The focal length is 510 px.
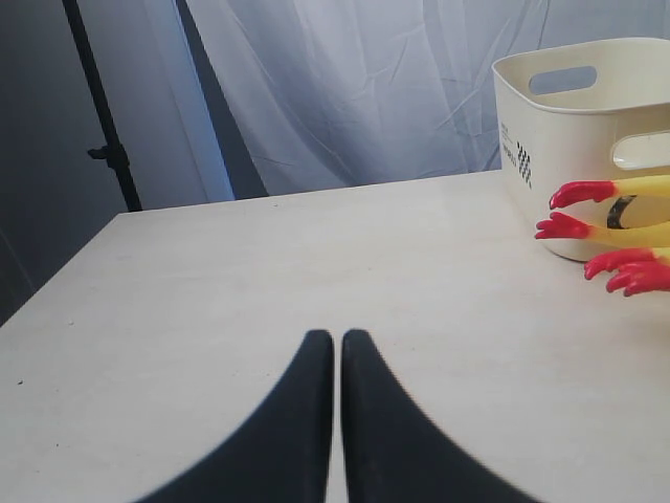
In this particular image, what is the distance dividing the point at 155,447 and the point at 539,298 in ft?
1.04

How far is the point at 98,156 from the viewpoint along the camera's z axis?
2.634 ft

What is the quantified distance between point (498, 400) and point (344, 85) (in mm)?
592

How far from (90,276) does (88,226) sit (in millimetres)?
569

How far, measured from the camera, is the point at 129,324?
1.632 ft

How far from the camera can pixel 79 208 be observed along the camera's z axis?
1093 mm

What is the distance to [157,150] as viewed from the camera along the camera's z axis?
1.10m

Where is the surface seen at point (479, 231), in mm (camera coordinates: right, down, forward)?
(153, 3, 542)

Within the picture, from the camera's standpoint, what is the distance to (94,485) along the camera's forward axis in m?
0.34

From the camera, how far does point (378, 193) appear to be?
2.194ft

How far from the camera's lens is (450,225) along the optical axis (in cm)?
56.1

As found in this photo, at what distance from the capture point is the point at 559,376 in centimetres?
35.5

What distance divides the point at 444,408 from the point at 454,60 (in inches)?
21.98

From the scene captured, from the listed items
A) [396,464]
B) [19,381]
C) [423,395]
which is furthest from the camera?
[19,381]

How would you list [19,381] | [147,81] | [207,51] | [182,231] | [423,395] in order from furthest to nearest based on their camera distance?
1. [147,81]
2. [207,51]
3. [182,231]
4. [19,381]
5. [423,395]

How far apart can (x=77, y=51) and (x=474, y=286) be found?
650mm

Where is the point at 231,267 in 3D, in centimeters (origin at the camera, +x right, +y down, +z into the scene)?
(-11.1, 4.3, 56.1)

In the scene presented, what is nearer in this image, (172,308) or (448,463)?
(448,463)

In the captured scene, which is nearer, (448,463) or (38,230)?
(448,463)

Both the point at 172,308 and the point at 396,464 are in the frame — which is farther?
the point at 172,308

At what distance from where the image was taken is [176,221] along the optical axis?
69.9 cm

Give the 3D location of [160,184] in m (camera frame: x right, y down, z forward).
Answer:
(-0.378, -0.094, 1.130)

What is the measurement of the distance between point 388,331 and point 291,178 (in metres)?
0.62
